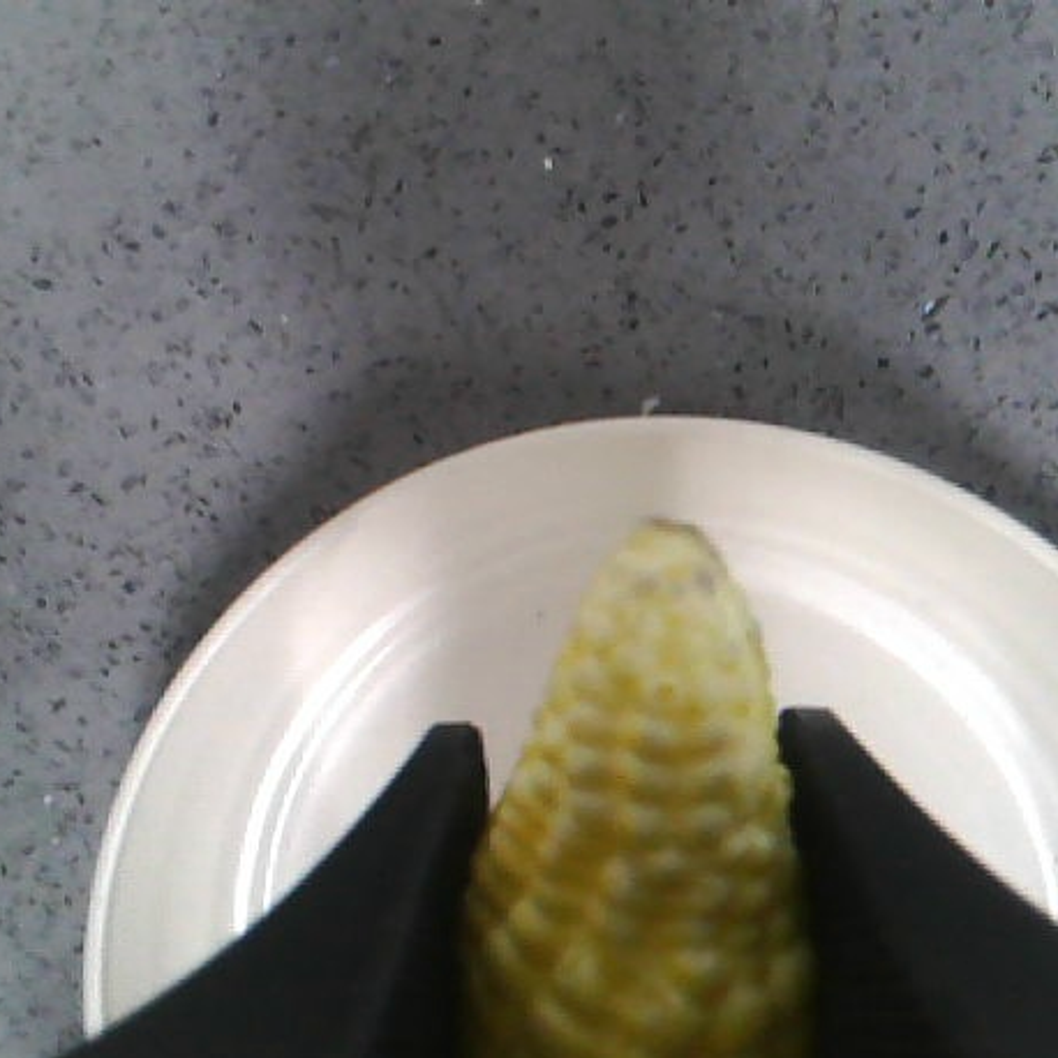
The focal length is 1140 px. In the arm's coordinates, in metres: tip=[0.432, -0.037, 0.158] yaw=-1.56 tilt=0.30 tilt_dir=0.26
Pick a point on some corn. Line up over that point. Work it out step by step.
Corn: at (636, 941)
Going straight down, the gripper lands at: (631, 783)
Error right in the image ≈ 0.002 m
Error up in the image ≈ -0.001 m
Image right, in the arm's axes = (cos(yaw), sin(yaw)) = (cos(-1.56), sin(-1.56)) = (0.011, -1.000)
Image up, in the arm's axes = (-sin(yaw), cos(yaw)) = (1.000, 0.011)
Move = error right · image right + error up · image up = 0.002 · (0.011, -1.000) + (-0.001) · (1.000, 0.011) = (-0.001, -0.002) m
New position = tip + move = (0.432, -0.037) + (-0.001, -0.002) = (0.431, -0.039) m
Length of the move = √((-0.001)² + (-0.002)²) = 0.002 m
Already lined up (within 0.02 m)? 0.002 < 0.02, so yes
